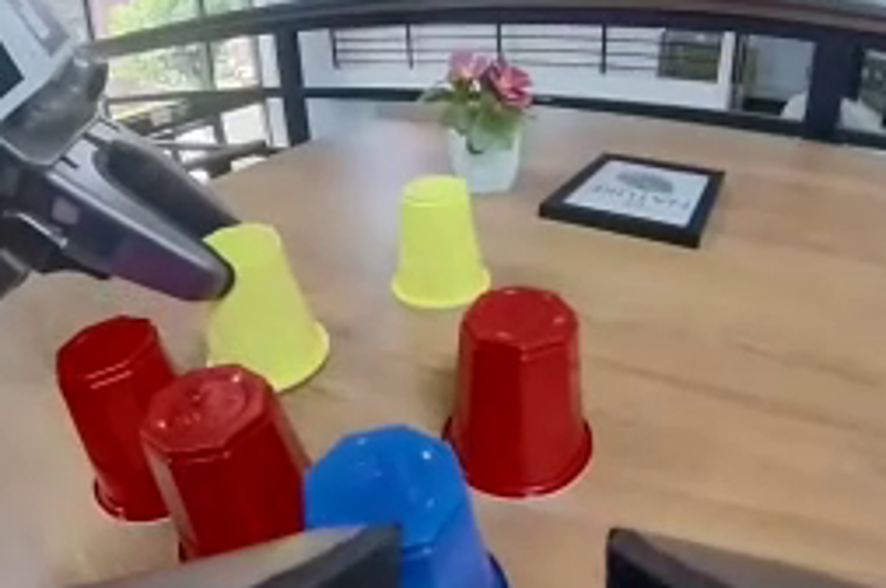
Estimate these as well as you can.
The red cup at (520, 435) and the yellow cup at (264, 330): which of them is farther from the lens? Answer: The yellow cup lies farther out.
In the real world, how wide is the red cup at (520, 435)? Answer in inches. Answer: About 2.1 inches.
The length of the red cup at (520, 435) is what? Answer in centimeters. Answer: 9.4 centimeters.
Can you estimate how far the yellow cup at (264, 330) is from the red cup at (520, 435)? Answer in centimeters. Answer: Approximately 14.7 centimeters.
